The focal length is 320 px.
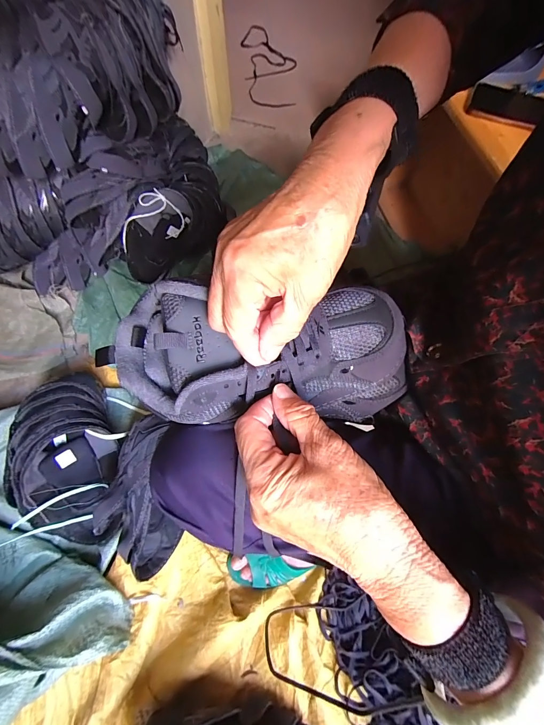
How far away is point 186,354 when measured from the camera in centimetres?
23.2

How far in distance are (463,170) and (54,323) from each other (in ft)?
3.387

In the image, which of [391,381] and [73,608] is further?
[73,608]

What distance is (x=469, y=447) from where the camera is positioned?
8.71 inches

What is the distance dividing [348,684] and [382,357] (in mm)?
629

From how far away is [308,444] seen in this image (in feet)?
0.650

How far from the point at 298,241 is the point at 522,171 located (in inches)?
6.01

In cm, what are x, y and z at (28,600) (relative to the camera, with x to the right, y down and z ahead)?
(-41.8, 40.8, 54.6)

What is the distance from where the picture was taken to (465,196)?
0.768m

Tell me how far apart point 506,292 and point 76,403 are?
66.4 cm

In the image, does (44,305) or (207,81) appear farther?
(207,81)

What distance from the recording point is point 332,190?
0.578ft

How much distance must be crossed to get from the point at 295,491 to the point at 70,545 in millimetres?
643

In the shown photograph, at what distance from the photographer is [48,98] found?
514 millimetres

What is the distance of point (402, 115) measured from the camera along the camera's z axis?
0.189 m

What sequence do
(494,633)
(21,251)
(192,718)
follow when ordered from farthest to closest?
(21,251), (192,718), (494,633)

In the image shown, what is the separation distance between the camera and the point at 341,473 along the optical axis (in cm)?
18.1

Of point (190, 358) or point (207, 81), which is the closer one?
point (190, 358)

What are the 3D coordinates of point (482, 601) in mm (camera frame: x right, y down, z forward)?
(108, 123, 163)

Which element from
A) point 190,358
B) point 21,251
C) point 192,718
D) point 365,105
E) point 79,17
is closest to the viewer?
point 365,105

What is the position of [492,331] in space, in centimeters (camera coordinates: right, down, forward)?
(13.6, -1.9, 19.6)

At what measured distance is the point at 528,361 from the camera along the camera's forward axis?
184mm

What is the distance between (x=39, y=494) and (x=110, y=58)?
2.523 ft
